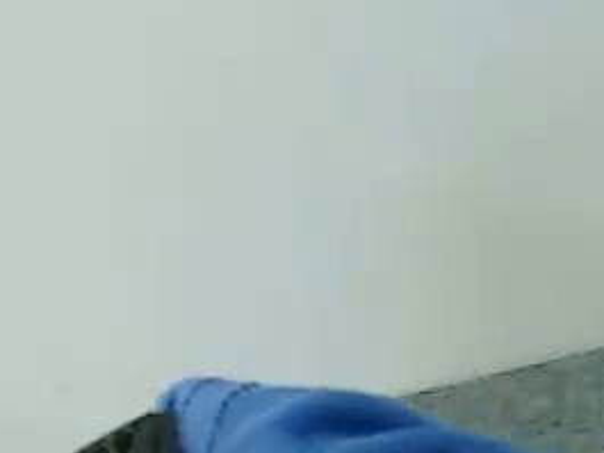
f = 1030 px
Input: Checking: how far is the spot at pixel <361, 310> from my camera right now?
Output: about 0.587 m
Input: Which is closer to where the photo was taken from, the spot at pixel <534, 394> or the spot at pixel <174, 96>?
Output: the spot at pixel <174, 96>
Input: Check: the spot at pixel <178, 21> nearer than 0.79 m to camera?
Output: yes
